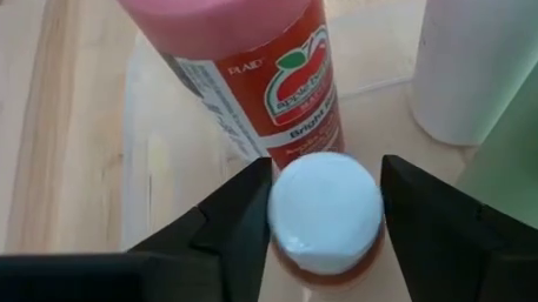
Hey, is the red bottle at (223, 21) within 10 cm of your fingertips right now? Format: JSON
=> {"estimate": true}
